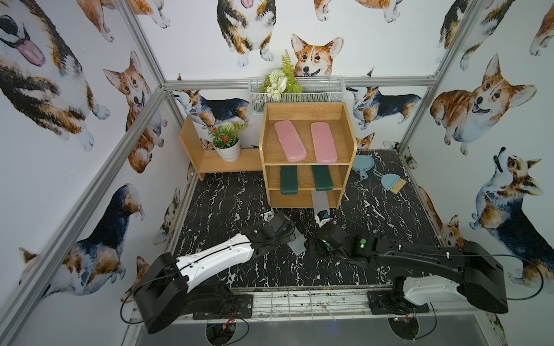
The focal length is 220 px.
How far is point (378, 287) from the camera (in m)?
0.808
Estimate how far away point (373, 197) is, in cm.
105.0
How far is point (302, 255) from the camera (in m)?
0.866
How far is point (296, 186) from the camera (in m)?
0.867
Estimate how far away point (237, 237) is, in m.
0.565
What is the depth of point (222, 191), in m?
1.080
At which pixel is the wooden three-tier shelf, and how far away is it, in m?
(342, 133), 0.862 m
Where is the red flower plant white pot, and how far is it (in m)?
(226, 140), 0.995 m
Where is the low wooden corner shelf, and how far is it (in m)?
(205, 161), 1.117 m
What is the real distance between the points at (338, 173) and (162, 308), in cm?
72.8
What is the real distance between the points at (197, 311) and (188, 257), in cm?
20.4
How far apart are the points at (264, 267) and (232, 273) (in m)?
0.121
